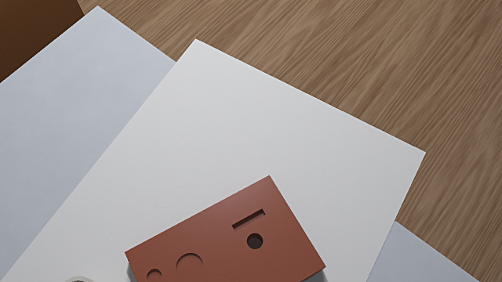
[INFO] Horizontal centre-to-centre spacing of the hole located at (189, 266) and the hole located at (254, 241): 8 centimeters
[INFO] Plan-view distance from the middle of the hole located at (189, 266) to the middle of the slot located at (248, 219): 9 centimeters
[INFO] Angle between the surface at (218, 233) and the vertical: 90 deg
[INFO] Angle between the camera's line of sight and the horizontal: 65 deg
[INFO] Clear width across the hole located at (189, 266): 3 centimeters
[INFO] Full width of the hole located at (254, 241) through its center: 2 centimeters
